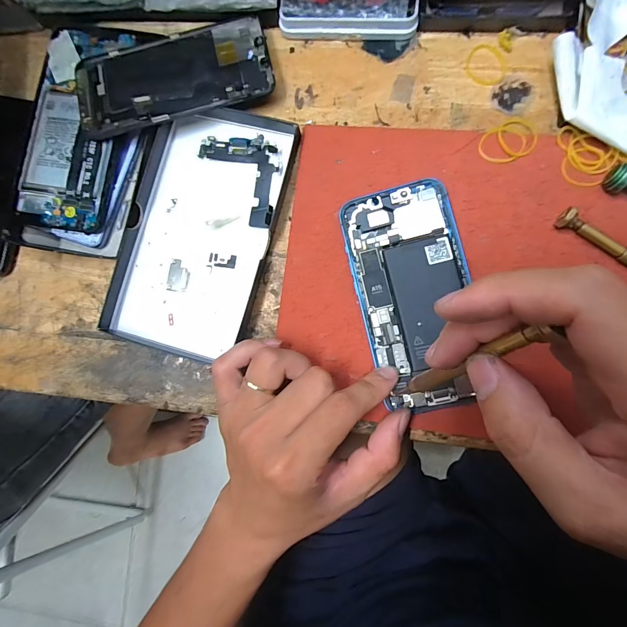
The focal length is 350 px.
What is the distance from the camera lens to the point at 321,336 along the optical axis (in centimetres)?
24.3

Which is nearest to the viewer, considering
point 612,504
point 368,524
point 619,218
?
point 612,504

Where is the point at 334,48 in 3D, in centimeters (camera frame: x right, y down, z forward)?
(1.6, -19.8, 26.4)

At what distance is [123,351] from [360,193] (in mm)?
208

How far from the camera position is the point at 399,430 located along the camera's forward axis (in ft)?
0.683

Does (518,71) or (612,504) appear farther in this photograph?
(518,71)

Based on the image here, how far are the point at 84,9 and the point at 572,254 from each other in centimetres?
38.6

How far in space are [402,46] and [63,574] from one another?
1.300 m

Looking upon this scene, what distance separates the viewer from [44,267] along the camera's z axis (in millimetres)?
275

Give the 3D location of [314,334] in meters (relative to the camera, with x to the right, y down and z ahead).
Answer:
(0.001, 0.015, 0.243)

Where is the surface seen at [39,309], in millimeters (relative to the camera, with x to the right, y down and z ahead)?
(-210, -3, 271)

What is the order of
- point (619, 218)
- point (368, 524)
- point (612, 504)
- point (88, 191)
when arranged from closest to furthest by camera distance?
point (612, 504) → point (619, 218) → point (88, 191) → point (368, 524)

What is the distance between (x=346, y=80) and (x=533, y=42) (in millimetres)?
130

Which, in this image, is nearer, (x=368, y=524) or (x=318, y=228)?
(x=318, y=228)

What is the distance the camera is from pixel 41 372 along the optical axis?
0.882 ft

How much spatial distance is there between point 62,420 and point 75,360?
320 millimetres

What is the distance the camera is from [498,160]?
0.238 metres

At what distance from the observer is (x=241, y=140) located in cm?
26.2

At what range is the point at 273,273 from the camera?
257 mm

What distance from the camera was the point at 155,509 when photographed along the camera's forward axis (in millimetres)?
959

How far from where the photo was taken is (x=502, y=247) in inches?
9.21

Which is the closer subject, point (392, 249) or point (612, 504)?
point (612, 504)
